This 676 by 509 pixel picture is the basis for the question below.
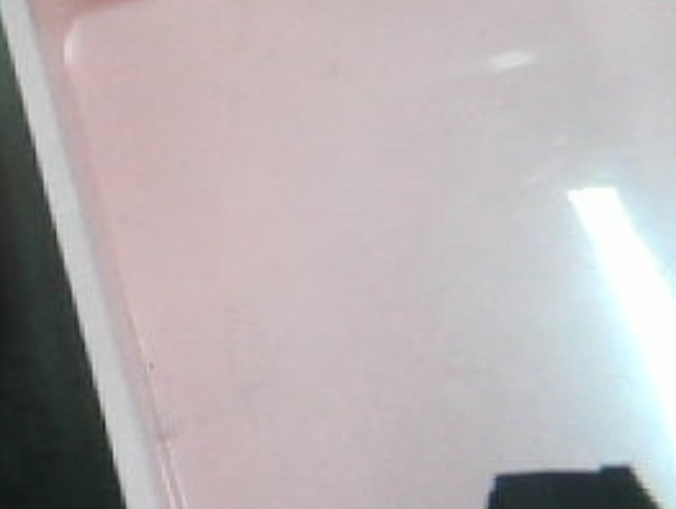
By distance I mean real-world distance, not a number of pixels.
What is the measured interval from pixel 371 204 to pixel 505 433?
0.179 feet

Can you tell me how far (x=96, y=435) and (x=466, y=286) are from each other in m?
0.082

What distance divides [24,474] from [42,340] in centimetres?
2.8

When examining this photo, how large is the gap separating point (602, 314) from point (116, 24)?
123 millimetres

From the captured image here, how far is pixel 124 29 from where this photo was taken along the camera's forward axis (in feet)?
0.925

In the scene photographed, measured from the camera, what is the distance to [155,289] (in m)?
0.261

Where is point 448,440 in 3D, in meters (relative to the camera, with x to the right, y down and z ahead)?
(0.022, 0.037, 0.257)

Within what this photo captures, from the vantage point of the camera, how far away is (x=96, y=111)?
10.80 inches

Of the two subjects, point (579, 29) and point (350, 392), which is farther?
point (579, 29)

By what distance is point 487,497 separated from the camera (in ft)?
0.805

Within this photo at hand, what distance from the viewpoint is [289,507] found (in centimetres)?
24.9

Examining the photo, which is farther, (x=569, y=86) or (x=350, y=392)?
(x=569, y=86)

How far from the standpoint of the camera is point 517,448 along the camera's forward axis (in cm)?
25.8

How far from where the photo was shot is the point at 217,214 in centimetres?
26.8

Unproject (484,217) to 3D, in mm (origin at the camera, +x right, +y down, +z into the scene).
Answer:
(31, -8, 274)

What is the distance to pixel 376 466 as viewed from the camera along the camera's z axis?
25.3 centimetres

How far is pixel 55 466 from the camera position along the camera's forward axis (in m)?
0.253

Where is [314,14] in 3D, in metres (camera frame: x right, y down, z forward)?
(-0.005, -0.055, 0.288)

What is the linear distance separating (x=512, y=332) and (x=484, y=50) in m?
0.066

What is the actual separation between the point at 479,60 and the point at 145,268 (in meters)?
0.089
